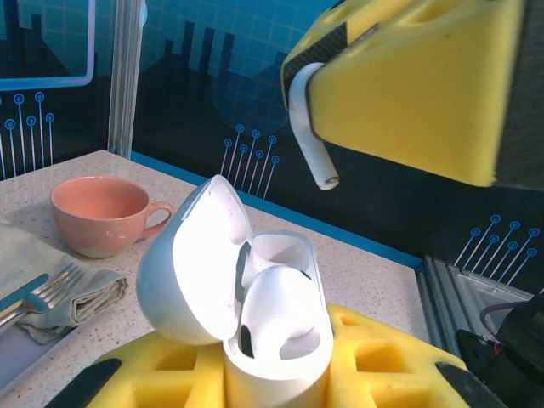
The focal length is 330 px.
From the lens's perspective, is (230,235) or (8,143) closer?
(230,235)

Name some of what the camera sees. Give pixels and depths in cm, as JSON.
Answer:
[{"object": "white charging case", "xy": [255, 340], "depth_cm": 6.2}, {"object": "lid", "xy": [191, 263], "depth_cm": 6.0}]

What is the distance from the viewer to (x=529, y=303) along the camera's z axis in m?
0.353

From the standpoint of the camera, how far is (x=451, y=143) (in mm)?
64

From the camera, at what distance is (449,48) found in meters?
0.056

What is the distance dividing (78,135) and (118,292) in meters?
0.439

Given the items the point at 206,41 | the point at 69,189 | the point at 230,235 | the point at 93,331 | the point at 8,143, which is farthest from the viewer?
the point at 206,41

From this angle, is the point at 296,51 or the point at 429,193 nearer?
the point at 296,51

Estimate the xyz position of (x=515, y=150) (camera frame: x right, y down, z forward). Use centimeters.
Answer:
(4.7, -1.0, 6.3)

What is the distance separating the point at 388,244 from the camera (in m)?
0.701

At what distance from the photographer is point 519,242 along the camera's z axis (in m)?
0.633

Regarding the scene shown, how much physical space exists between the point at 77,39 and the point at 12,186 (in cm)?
27.9

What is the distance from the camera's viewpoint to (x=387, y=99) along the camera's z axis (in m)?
0.066

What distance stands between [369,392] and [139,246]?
476mm

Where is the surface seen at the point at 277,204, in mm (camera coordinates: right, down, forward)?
(12, 2, 737)

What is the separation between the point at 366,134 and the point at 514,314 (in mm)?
404

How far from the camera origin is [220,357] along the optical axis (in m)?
0.063

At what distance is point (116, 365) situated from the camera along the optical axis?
2.37 inches
